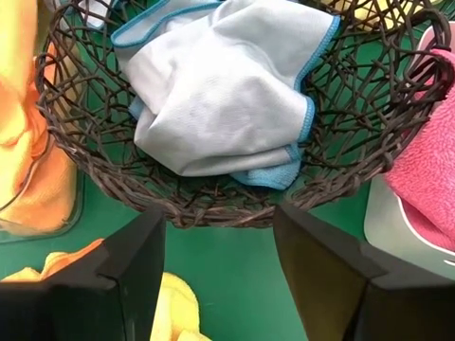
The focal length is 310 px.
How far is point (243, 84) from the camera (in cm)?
24.3
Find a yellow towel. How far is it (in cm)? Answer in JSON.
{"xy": [175, 327], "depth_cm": 21.4}
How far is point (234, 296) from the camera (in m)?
0.26
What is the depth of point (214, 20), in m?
0.28
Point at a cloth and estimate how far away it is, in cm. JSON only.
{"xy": [215, 76], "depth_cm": 24.4}
